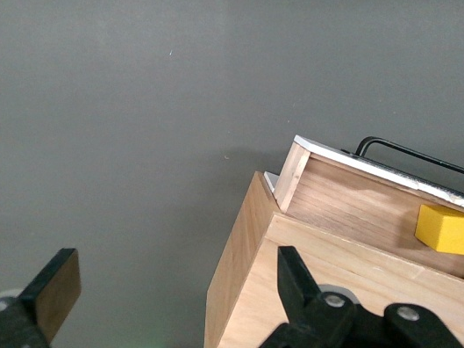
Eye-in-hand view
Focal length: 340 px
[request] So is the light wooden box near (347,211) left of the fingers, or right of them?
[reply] right
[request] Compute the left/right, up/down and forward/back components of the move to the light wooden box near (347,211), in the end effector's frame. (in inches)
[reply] right 8.2 inches / down 2.3 inches / forward 11.5 inches
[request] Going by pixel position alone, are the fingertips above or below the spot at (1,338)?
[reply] above
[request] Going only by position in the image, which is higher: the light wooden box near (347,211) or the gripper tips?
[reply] the light wooden box near (347,211)
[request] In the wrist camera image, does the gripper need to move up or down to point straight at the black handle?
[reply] up
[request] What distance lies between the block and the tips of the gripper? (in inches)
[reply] about 15.0 inches
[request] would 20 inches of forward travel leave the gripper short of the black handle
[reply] nope
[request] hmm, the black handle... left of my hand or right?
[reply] right
